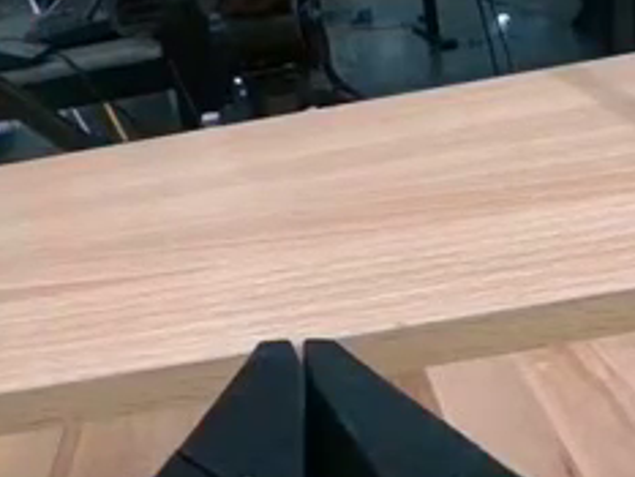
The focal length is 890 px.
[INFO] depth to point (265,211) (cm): 27.4
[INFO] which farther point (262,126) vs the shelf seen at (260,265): point (262,126)
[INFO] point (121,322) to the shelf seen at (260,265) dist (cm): 4.2
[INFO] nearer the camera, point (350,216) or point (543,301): point (543,301)
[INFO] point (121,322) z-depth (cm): 21.7
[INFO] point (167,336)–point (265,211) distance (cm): 7.6
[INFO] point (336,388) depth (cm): 9.0
